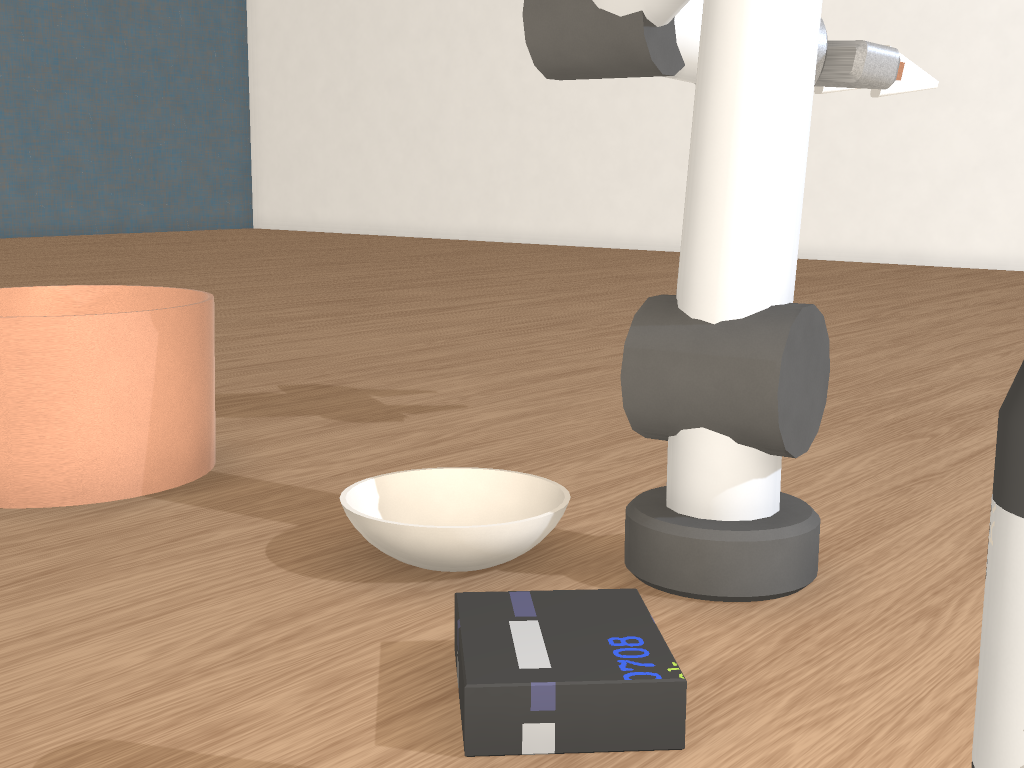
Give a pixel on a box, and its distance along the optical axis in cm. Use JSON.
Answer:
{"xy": [565, 674], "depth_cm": 42.7}

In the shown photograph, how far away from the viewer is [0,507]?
2.386 feet

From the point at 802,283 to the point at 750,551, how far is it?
172.4cm

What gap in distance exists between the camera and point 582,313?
1734mm

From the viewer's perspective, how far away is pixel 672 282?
87.56 inches

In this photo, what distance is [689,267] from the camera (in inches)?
23.16

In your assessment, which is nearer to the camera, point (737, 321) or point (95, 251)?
point (737, 321)

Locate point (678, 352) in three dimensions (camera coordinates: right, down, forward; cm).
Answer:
(7.9, -1.5, 57.8)

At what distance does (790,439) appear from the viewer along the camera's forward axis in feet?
1.877

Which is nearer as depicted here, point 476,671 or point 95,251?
point 476,671

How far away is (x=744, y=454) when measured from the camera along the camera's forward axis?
1.909 feet

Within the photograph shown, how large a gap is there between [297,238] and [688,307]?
3.062 m

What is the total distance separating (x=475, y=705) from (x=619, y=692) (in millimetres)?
50

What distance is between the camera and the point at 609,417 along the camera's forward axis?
1.006 meters

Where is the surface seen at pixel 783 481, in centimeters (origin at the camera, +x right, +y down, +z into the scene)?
(17.9, 6.4, 80.2)

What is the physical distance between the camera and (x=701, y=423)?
581mm

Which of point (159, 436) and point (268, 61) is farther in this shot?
point (268, 61)

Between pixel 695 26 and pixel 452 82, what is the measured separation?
2825 millimetres
